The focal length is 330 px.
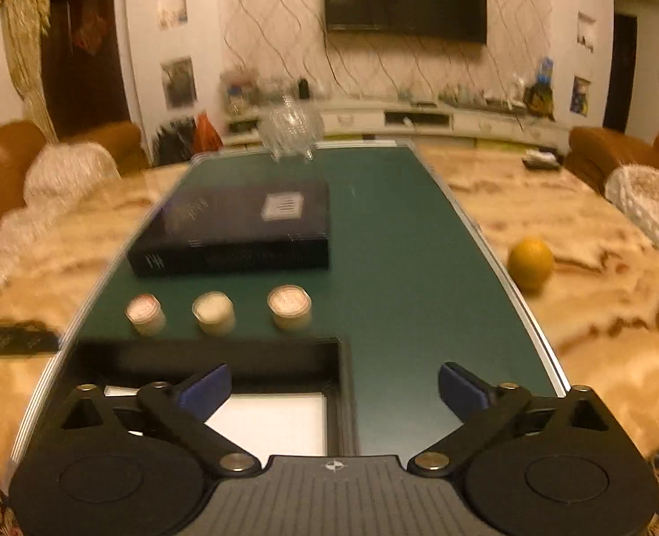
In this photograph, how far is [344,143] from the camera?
83.4cm

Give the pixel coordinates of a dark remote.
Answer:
(12,341)

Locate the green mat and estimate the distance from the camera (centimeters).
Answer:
(396, 255), 43.1 centimeters

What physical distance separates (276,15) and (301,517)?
2.435m

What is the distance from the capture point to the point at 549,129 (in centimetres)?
188.8

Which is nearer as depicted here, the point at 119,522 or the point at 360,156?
the point at 119,522

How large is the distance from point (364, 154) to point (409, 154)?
0.353 feet

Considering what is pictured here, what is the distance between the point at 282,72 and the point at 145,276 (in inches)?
81.41

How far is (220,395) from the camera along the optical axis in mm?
110

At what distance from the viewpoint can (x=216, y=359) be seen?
0.263 meters

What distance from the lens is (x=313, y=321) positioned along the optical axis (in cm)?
34.8

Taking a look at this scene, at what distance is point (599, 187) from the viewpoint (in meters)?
1.148

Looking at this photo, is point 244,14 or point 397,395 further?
point 244,14

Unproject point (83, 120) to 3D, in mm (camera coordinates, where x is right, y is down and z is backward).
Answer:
(-2012, -1243, -1981)

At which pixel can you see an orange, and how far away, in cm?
(530, 264), 35.5 cm

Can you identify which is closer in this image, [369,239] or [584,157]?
[369,239]

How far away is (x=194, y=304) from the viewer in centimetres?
37.5

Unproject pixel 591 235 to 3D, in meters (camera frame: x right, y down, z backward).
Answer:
(0.503, -0.071, -0.495)

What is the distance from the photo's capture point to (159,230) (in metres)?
0.423

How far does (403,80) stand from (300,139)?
180.1 centimetres

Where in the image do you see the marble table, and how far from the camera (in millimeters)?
(605, 291), 370 millimeters

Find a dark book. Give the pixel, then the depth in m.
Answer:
[235,229], 0.409 m

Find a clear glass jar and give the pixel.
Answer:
[291,126]
